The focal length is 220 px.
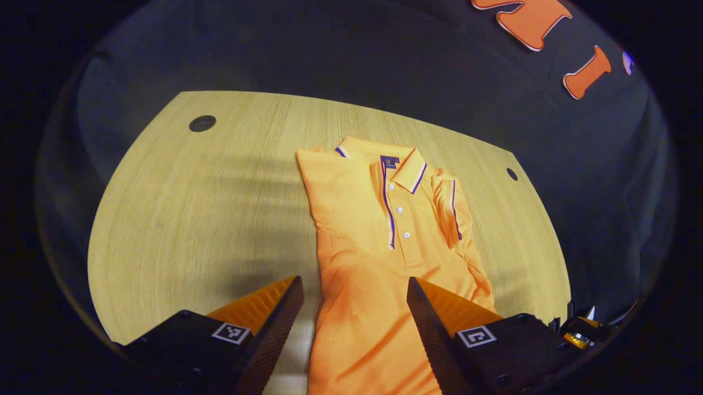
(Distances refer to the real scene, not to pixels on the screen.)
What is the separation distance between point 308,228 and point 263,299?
167 mm

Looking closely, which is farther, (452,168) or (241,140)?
(452,168)

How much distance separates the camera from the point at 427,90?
420 millimetres

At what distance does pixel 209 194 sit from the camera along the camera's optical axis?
256mm

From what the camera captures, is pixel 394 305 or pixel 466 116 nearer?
pixel 394 305

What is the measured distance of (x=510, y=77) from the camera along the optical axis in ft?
1.085

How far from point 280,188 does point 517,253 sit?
0.505m

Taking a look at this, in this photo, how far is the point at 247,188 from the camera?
281 millimetres

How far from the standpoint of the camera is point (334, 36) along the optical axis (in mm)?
292

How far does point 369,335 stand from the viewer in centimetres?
21.0

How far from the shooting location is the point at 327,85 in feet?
1.349

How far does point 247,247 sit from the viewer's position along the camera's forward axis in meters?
0.236

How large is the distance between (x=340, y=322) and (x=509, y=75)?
651 millimetres

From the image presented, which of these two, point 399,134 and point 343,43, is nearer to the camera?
point 343,43

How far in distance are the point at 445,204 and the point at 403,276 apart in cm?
16.1

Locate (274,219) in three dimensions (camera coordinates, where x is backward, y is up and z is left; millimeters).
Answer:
(-268, -33, 102)

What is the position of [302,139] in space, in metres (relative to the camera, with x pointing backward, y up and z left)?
(-0.363, 0.118, 0.089)
